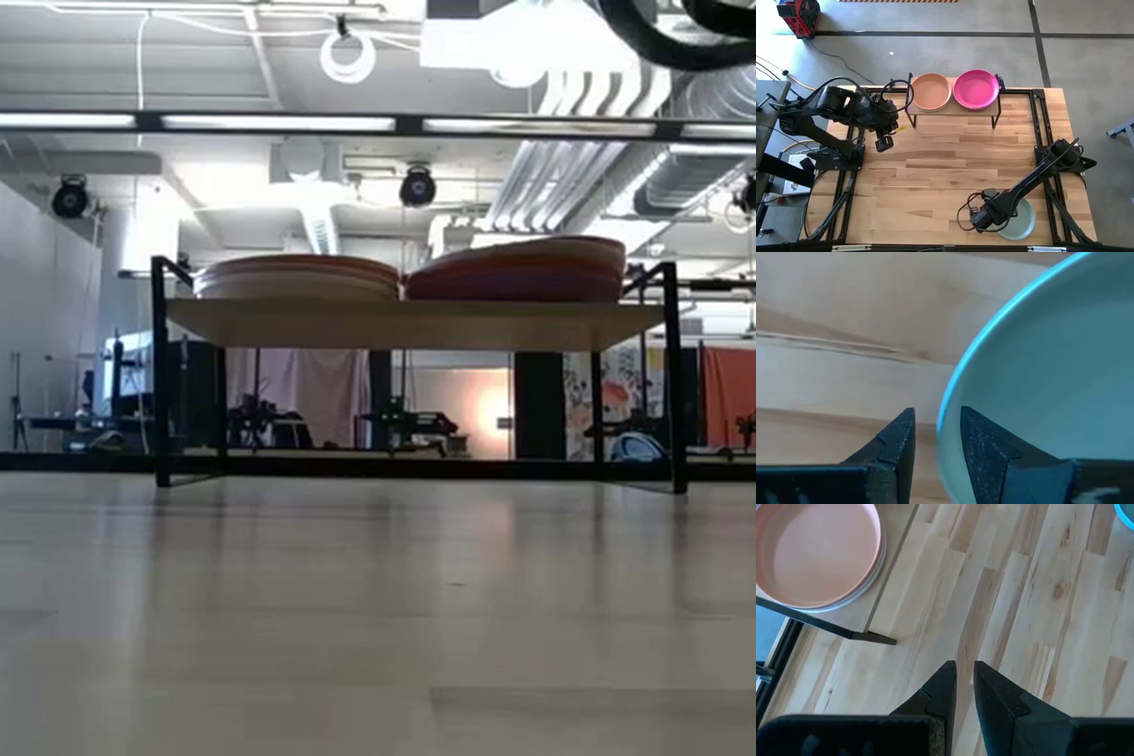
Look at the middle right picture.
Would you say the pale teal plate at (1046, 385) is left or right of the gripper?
For alignment with the pale teal plate at (1046, 385), the direction of travel is right.
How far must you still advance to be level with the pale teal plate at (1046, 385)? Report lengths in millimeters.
Along the gripper's pointing direction, the pale teal plate at (1046, 385) lies ahead of the fingertips by 13 mm.
